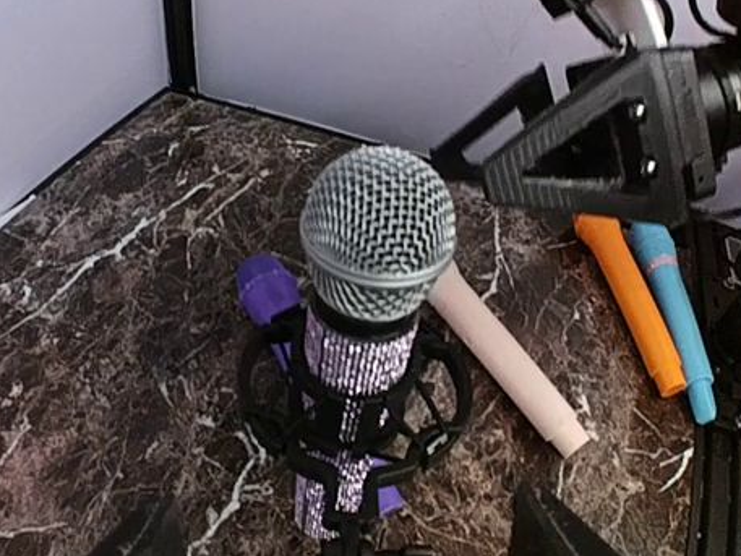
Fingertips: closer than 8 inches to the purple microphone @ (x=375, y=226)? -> Yes.
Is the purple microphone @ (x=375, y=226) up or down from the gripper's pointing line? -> Up.
